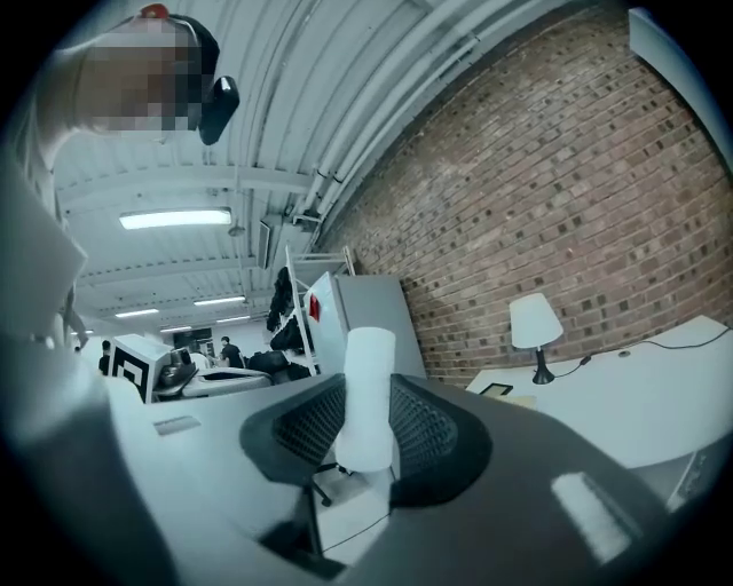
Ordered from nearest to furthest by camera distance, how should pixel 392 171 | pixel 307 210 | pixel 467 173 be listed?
pixel 467 173, pixel 392 171, pixel 307 210

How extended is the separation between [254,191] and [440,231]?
193.5cm

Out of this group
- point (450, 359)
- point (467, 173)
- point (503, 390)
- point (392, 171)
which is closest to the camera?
point (503, 390)

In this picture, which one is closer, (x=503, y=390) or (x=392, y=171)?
(x=503, y=390)

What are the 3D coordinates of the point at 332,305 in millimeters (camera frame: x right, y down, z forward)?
(-189, 64, 887)

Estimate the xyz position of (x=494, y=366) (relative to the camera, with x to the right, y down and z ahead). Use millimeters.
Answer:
(688, 408, 791)

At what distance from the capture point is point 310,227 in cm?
201.0

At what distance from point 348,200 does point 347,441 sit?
1.943 metres

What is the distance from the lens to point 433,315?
3.588ft

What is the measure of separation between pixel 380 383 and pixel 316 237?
234.4cm

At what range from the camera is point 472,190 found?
77.4cm

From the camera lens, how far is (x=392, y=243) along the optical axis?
1.303 meters

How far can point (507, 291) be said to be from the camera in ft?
2.357

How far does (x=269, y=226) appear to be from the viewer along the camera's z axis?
1833mm

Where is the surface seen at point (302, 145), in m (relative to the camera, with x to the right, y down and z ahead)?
(-0.603, -1.342, 1.246)

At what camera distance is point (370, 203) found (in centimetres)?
143.6

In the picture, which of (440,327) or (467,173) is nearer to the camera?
(467,173)

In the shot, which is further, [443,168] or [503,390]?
[443,168]

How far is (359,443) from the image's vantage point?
0.092m

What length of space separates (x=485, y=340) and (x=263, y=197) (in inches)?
96.68

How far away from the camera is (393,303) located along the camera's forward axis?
110.9 cm

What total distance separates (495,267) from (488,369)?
1.852 ft

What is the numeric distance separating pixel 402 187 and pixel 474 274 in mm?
799
